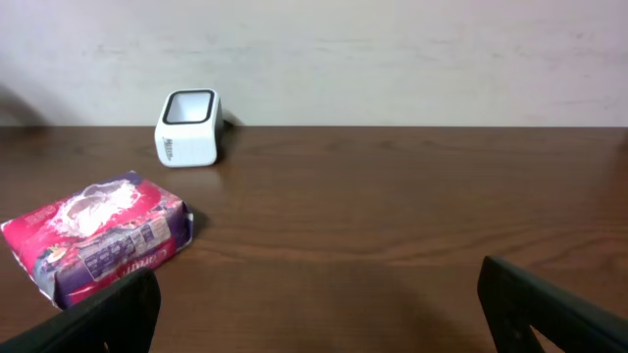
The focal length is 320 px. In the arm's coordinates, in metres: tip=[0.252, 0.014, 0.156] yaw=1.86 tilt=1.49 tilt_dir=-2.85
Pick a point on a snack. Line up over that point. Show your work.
Snack: pixel (114, 229)
Where the gripper would land: below the image
Offset right in the image: about -0.177 m
Offset up in the image: about 0.153 m
Image right, in the arm's axes = (cos(yaw), sin(yaw)) = (cos(1.86), sin(1.86)) = (-0.285, 0.958)
Image up, in the arm's axes = (-sin(yaw), cos(yaw)) = (-0.958, -0.285)
Move = offset right * image right + offset up * image up = -0.177 * (-0.285, 0.958) + 0.153 * (-0.958, -0.285) = (-0.096, -0.213) m
New position = tip + move = (0.252, 0.014) + (-0.096, -0.213) = (0.156, -0.199) m
Length of the move = sqrt((-0.096)^2 + (-0.213)^2) = 0.234 m
Lined up to begin with (within 0.02 m)? 0.234 >= 0.02, so no
